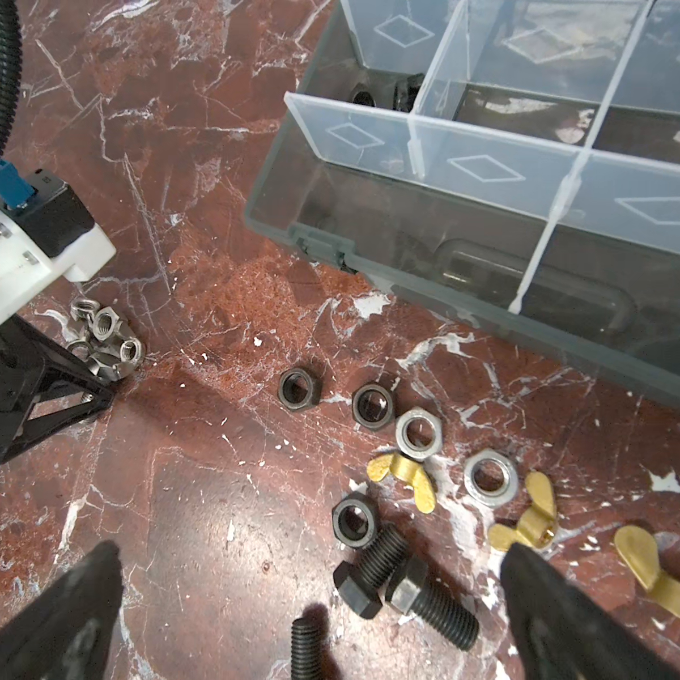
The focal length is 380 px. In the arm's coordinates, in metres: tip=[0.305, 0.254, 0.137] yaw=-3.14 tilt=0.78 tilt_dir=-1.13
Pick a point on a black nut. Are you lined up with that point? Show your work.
Black nut: at (356, 520)
Spot straight below the gripper: (393, 491)
Offset right in the picture ~ -0.021 m
Offset up in the picture ~ -0.015 m
Picture right, in the arm's axes = (cos(yaw), sin(yaw)) = (cos(-3.14), sin(-3.14)) = (-1.000, -0.002)
Picture up, in the arm's axes = (-sin(yaw), cos(yaw)) = (0.002, -1.000)
Move = offset right * picture right + offset up * picture up = -0.021 * (-1.000, -0.002) + (-0.015) * (0.002, -1.000) = (0.021, 0.015) m
New position = tip + move = (0.305, 0.254) + (0.021, 0.015) = (0.326, 0.269) m
Distance to move = sqrt(0.021**2 + 0.015**2) = 0.026 m
Lined up (within 0.02 m)? 0.026 >= 0.02, so no
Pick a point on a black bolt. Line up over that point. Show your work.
Black bolt: at (307, 633)
Spot straight below the gripper: (393, 491)
Offset right in the picture ~ -0.046 m
Offset up in the picture ~ -0.067 m
Picture right, in the arm's axes = (cos(yaw), sin(yaw)) = (cos(-3.14), sin(-3.14)) = (-1.000, -0.002)
Picture up, in the arm's axes = (-sin(yaw), cos(yaw)) = (0.002, -1.000)
Move = offset right * picture right + offset up * picture up = -0.046 * (-1.000, -0.002) + (-0.067) * (0.002, -1.000) = (0.046, 0.067) m
New position = tip + move = (0.305, 0.254) + (0.046, 0.067) = (0.351, 0.321) m
Distance to move = sqrt(0.046**2 + 0.067**2) = 0.081 m
Lined up before the move (within 0.02 m)? 0.081 >= 0.02, so no
